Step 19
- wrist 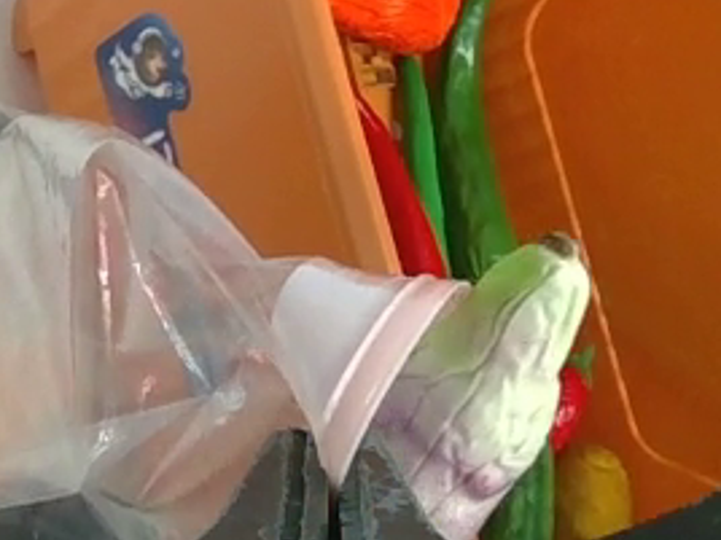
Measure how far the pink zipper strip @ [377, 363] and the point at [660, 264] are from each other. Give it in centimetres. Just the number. 39.6
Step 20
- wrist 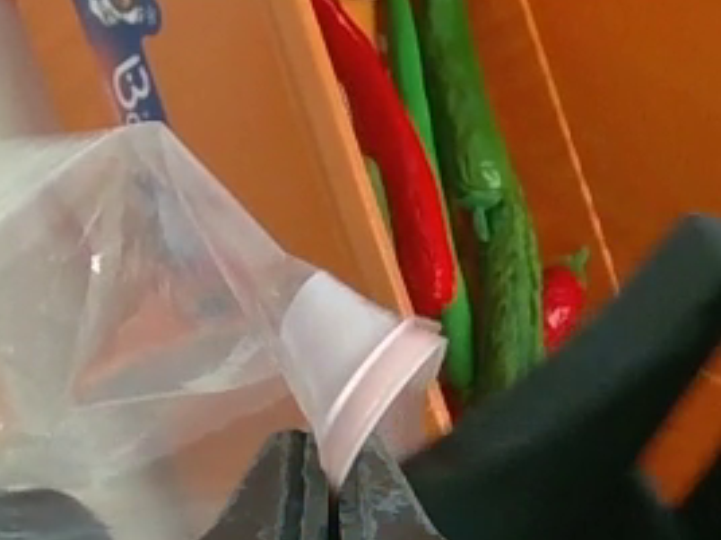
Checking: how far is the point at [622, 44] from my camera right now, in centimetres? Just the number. 51.9
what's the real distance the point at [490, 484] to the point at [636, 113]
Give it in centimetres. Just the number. 35.5
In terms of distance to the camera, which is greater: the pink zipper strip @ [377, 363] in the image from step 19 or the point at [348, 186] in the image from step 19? point at [348, 186] in the image from step 19
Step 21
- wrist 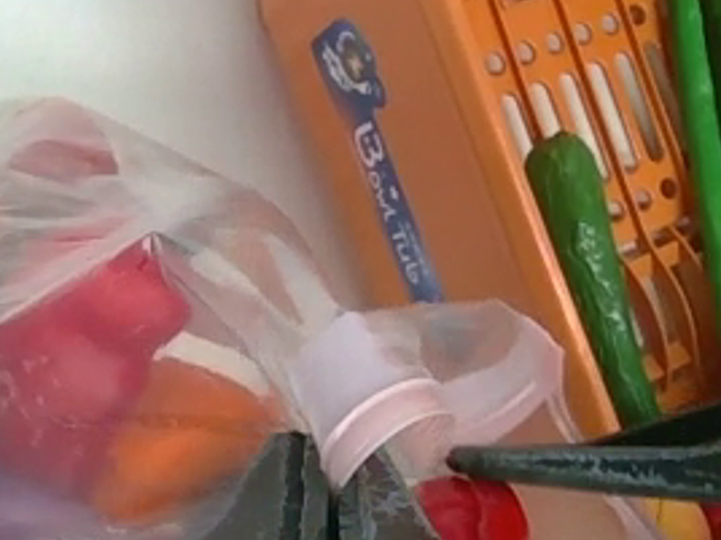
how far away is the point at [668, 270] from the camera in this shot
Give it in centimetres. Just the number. 49.4
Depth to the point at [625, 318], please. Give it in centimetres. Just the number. 46.7
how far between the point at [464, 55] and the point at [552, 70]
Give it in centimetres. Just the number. 19.9
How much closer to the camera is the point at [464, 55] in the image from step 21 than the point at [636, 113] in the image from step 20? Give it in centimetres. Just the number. 21.9
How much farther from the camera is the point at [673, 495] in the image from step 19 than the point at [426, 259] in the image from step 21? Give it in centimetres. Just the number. 14.6
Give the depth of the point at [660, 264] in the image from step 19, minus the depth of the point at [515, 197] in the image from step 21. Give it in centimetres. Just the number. 21.2
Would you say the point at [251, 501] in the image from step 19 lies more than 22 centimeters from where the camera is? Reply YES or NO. NO
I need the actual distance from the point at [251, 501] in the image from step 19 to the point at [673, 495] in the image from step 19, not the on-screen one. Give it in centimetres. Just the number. 43.7
